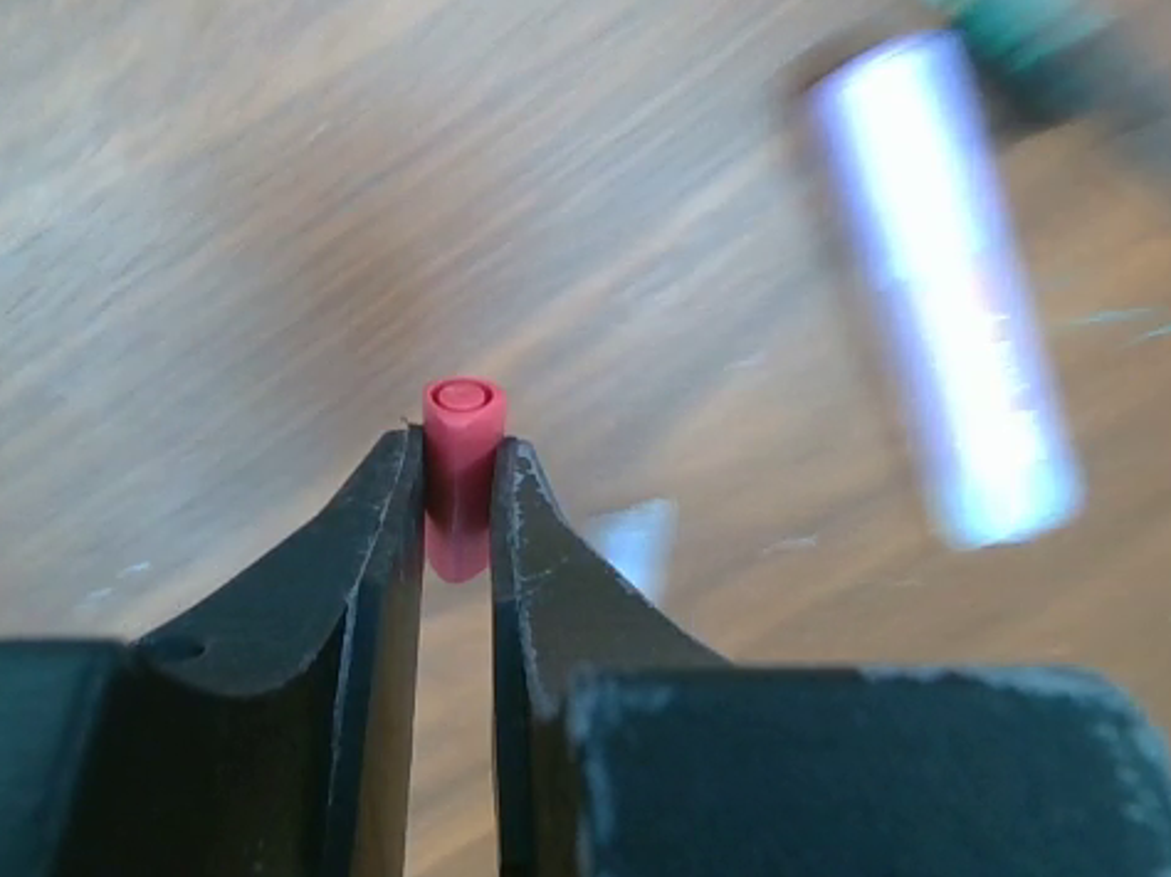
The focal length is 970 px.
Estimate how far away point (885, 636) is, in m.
0.24
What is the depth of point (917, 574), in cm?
23.5
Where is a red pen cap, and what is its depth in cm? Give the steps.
Position in the image: (465, 408)
Endpoints: (464, 379), (464, 579)
Apparent span = 579 - 379 = 200 px
Actual span ≈ 3.1 cm
Distance from the camera = focal length * actual span / apparent span = 970 * 3.1 / 200 = 15.0 cm
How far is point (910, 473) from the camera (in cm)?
22.9
